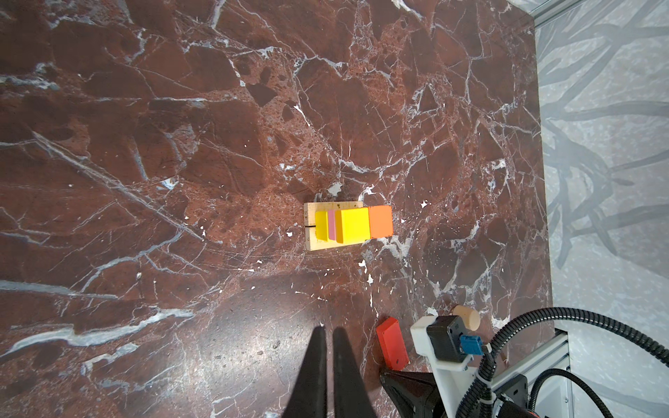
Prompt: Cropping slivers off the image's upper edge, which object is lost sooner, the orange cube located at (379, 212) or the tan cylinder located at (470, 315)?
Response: the orange cube

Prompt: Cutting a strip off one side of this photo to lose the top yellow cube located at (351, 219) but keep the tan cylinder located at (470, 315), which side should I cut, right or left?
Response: left

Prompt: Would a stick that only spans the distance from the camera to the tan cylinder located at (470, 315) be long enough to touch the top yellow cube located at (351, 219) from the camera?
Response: yes

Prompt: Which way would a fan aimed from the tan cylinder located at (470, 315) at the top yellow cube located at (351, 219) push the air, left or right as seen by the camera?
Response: left

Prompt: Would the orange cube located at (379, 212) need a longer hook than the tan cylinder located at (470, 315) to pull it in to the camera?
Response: no

